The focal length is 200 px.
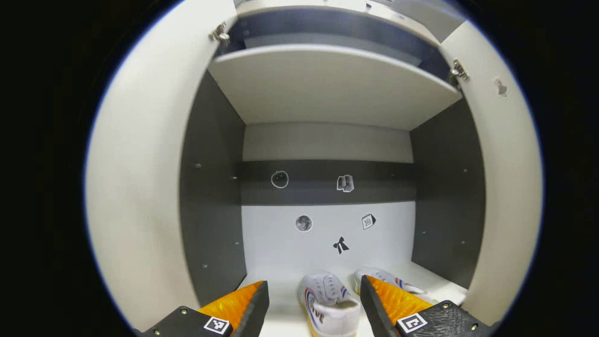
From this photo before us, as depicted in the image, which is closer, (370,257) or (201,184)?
(201,184)

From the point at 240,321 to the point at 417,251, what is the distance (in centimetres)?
51.8

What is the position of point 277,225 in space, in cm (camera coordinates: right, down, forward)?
(-5.4, 15.1, 43.5)

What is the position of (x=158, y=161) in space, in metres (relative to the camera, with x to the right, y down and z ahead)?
(-0.156, -0.014, 0.171)

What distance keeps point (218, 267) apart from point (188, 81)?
0.340m

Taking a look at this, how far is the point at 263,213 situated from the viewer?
43.7cm

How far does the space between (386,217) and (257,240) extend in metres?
0.347

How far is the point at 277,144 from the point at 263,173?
90 mm

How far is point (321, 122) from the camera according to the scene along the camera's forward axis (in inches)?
19.58

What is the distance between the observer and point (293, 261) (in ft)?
1.382

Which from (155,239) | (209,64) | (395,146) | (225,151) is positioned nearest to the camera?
(155,239)

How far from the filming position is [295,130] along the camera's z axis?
1.595 feet

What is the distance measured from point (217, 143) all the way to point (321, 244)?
35.3cm

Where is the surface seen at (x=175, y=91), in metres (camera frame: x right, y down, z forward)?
(-0.157, -0.115, 0.187)

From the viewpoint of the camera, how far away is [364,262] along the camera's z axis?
437 mm

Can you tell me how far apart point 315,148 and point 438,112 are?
0.339 metres

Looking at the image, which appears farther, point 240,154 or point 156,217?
point 240,154

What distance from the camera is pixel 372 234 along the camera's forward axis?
1.497 ft

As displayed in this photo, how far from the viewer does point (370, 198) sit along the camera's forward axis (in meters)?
0.473

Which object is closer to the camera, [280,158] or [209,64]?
[209,64]

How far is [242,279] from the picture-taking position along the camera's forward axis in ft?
1.202

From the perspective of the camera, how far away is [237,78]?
30.6cm

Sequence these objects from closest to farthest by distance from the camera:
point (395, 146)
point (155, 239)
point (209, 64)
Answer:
point (155, 239) < point (209, 64) < point (395, 146)
